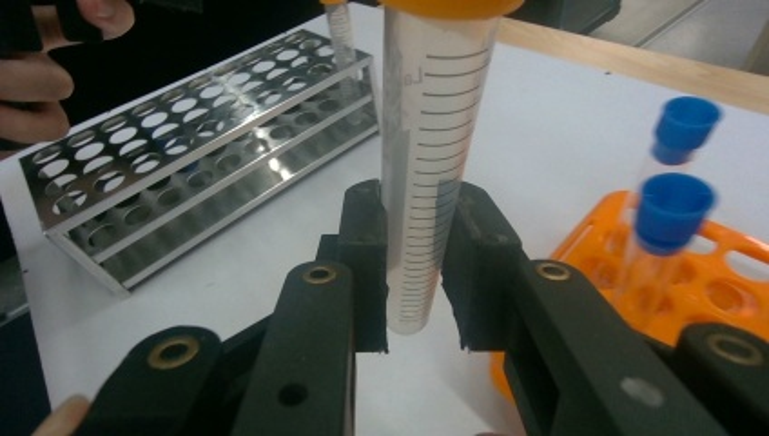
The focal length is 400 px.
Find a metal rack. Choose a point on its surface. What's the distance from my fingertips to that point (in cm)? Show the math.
Where the fingertips would meet: pixel (415, 240), depth: about 11.2 cm
Metal rack: pixel (142, 184), depth: about 23.9 cm
Forward = object depth - fingertip depth = 23.9 - 11.2 = 12.7 cm
Right of the fingertips: about -15.6 cm
Down from the fingertips: about -2.7 cm
Straight-line distance = sqrt(forward^2 + right^2 + down^2) = sqrt(12.7^2 + (-15.6)^2 + (-2.7)^2) = 20.3 cm
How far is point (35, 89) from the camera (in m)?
0.20
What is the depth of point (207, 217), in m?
0.29
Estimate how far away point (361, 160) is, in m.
0.34
